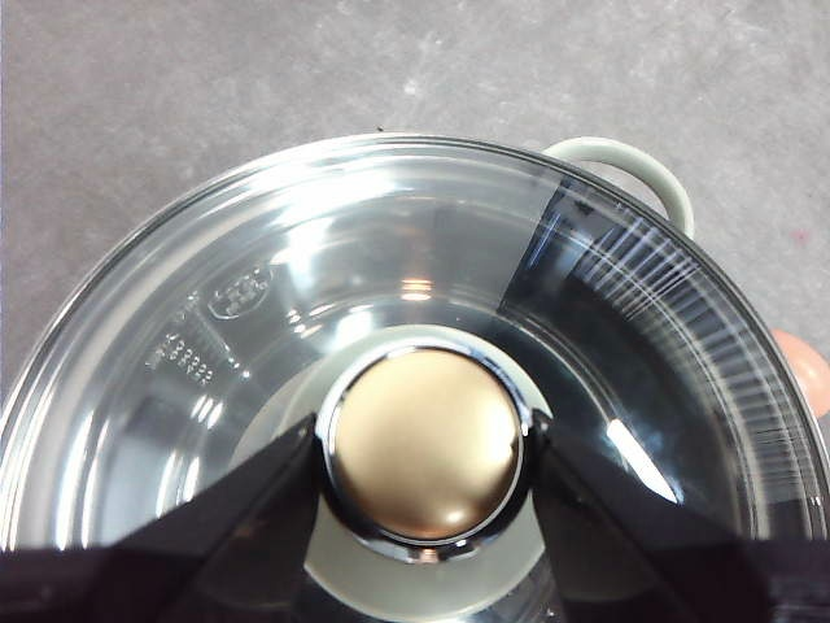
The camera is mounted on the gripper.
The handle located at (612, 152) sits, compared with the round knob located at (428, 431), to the right in the photo.
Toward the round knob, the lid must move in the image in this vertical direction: down.
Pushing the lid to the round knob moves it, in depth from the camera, closer
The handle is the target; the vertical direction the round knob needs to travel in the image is up.
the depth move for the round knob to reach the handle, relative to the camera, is farther
